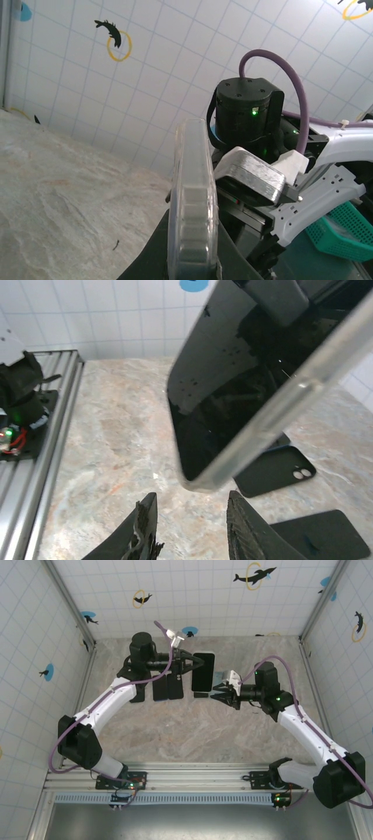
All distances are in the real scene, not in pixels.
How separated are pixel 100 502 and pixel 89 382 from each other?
344 mm

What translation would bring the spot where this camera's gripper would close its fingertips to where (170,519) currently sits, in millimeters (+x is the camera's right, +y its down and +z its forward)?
(-29, 114, 246)

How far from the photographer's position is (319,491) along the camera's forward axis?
0.387 m

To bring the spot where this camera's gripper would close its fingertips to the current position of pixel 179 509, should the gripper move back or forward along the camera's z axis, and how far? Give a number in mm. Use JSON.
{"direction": "forward", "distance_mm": 257}

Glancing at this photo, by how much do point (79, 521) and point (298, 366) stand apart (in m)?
0.371

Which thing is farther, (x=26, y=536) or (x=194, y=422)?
(x=26, y=536)

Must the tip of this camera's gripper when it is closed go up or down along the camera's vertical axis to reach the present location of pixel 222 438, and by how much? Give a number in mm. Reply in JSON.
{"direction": "up", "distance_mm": 29}

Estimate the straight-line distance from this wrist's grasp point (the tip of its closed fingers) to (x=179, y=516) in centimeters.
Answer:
27.4

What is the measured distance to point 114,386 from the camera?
57.9 centimetres

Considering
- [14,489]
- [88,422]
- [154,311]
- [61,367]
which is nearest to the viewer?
[14,489]

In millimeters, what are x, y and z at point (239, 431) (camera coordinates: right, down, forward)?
(14, 3, 63)

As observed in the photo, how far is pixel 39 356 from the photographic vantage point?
2.192 feet

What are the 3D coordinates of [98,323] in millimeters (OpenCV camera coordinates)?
(-264, -283, 661)

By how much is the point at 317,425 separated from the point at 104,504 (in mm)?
469

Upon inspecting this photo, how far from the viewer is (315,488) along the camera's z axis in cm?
39.3

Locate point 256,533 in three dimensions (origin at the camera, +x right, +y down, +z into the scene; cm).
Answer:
(1.8, 3.0, 6.1)

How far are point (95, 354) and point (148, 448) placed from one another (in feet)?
1.464

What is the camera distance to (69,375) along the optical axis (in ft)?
1.982

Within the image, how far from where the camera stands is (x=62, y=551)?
0.991ft

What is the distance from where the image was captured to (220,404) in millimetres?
78

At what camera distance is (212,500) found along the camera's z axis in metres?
0.367

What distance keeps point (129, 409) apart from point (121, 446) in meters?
0.106

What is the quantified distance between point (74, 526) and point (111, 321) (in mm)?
562

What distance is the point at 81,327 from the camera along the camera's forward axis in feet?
2.162

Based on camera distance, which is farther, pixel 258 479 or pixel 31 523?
pixel 258 479

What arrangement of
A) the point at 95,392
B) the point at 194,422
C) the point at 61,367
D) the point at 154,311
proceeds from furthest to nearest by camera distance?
the point at 154,311 > the point at 61,367 > the point at 95,392 > the point at 194,422

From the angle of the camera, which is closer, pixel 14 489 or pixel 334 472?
pixel 14 489
